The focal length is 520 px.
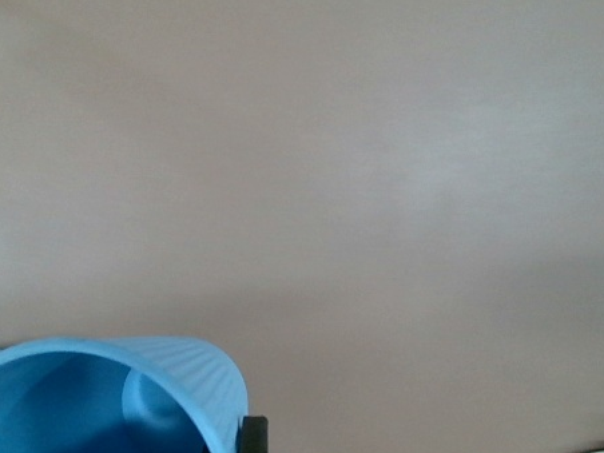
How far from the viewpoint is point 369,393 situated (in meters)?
0.524

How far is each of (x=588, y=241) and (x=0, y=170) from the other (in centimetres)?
61.0

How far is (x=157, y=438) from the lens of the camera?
0.206 meters

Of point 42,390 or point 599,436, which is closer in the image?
point 42,390

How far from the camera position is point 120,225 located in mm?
541

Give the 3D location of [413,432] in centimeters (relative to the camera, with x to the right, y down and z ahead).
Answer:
(11.4, 21.0, 52.2)

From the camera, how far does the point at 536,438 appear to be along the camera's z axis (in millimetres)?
513

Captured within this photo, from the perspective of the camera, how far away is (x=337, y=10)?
522mm

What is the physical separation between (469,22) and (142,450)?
1.572ft

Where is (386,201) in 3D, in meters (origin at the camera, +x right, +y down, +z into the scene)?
(0.083, -0.025, 0.521)

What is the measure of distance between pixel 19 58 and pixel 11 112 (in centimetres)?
5.9

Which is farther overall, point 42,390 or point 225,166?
point 225,166

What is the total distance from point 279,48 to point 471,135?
0.206 metres

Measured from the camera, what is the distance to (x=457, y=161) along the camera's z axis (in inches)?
20.29

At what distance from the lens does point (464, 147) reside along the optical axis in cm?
51.5

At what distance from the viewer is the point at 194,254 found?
0.536 meters

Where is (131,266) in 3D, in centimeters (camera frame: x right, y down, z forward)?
(-18.2, 4.3, 54.1)

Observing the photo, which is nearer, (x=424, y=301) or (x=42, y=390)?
(x=42, y=390)

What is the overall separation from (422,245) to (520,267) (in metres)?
0.096

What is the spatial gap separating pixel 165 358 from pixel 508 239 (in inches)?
17.15

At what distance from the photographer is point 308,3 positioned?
524 mm
